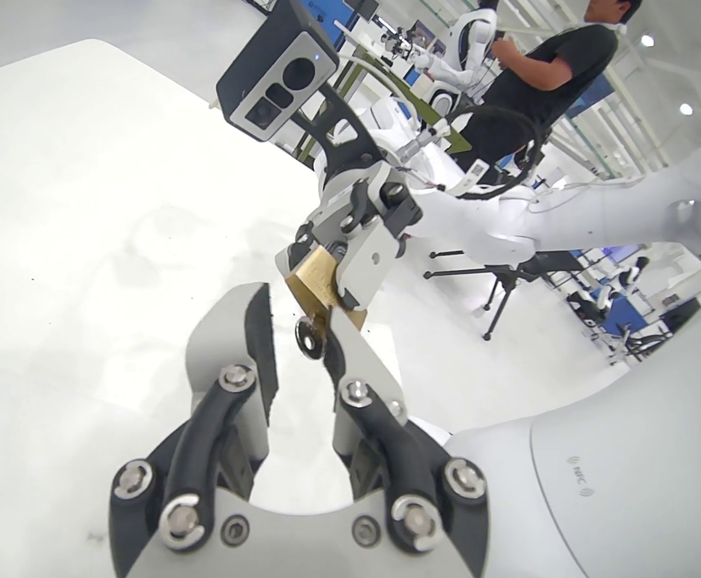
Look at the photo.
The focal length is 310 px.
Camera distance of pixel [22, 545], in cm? 11.4 cm from the camera.
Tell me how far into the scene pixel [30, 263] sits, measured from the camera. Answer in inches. Maybe 8.0 in.
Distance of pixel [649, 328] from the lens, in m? Maybe 4.512 m.
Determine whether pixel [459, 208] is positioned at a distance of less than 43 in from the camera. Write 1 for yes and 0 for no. 1
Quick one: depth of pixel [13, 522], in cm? It's roughly 11.7 cm from the lens.
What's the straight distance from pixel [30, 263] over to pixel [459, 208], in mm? approx 471 mm
